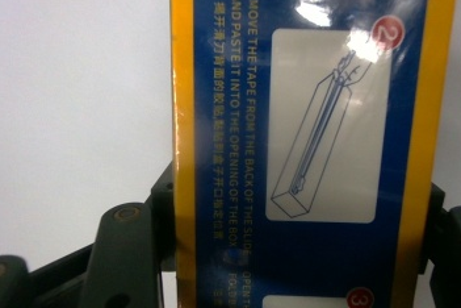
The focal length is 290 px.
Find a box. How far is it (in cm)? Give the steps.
Location: (309, 69)
Endpoints: (175, 150), (434, 150)
Apparent size = 434 − 175 = 259 px
True size ≈ 6.1 cm
Distance from the camera = focal length × true size / apparent size = 290 × 6.1 / 259 = 6.8 cm
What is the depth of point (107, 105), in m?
0.141
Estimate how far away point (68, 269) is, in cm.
6.7
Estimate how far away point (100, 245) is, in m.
0.061
